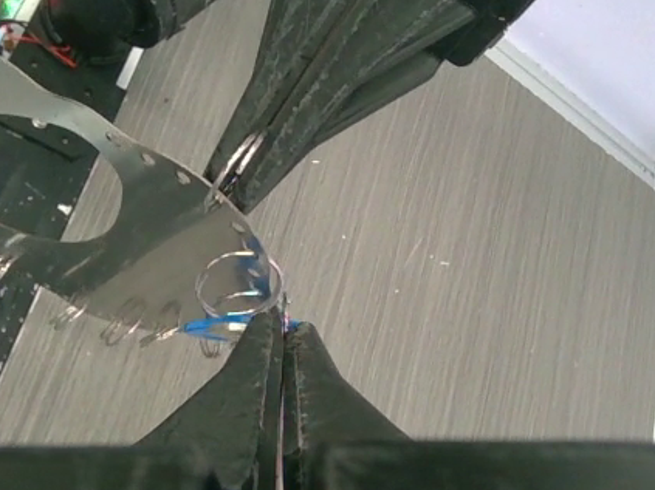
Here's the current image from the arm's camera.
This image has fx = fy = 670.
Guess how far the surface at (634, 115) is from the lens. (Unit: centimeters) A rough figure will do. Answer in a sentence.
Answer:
From the lens, the surface at (634, 115) is about 90 cm away.
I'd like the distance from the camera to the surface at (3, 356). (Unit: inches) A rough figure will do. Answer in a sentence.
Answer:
The surface at (3, 356) has a depth from the camera of 17 in.
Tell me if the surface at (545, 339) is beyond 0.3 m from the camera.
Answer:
Yes.
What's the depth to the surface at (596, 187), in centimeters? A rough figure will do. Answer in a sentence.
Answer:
The surface at (596, 187) is at a depth of 81 cm.
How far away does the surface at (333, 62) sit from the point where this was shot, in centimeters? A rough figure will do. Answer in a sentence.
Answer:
The surface at (333, 62) lies at roughly 14 cm from the camera.
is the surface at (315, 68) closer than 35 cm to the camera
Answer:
Yes.
